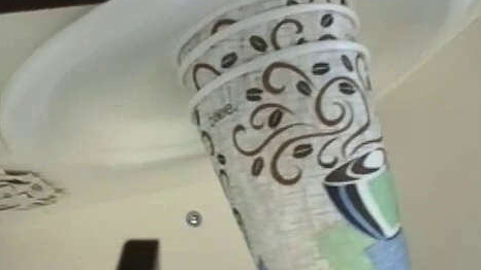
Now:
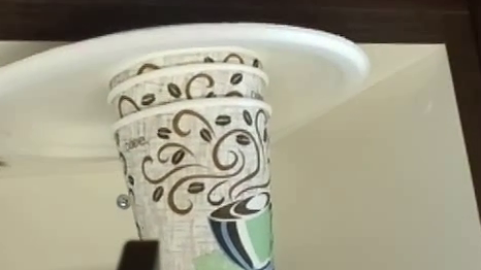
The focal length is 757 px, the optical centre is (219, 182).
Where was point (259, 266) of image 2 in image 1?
[391, 233]
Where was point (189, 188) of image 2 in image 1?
[294, 152]
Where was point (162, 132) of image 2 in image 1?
[252, 93]
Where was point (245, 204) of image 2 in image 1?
[362, 162]
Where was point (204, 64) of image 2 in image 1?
[288, 8]
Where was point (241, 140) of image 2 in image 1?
[344, 89]
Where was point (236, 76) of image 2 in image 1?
[326, 18]
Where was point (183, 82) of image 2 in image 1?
[267, 32]
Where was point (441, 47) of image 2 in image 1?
out of view
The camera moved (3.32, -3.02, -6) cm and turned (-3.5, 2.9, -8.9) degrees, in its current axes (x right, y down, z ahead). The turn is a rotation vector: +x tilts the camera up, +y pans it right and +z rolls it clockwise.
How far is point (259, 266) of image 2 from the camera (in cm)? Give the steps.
Same point in image 1: (391, 233)
Lens distortion: small
Corrected for the turn = (391, 233) rotated by (3.5, -2.9, 8.9) degrees = (345, 209)
Disparity in x = 345 - 259 = 86 px
Pixels from centre = 345 - 219 = 126 px
Depth = (focal length * move right - pixels from centre * move ahead) / disparity = (757 * 3.32 - 126 * (-6)) / 86 = (2513.24 - (-756)) / 86 = 3269.24 / 86 = 38.0 cm
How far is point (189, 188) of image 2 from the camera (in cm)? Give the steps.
Same point in image 1: (294, 152)
Lens distortion: small
Corrected for the turn = (294, 152) rotated by (3.5, -2.9, 8.9) degrees = (263, 115)
Disparity in x = 263 - 189 = 74 px
Pixels from centre = 263 - 219 = 44 px
Depth = (focal length * move right - pixels from centre * move ahead) / disparity = (757 * 3.32 - 44 * (-6)) / 74 = (2513.24 - (-264)) / 74 = 2777.24 / 74 = 37.5 cm
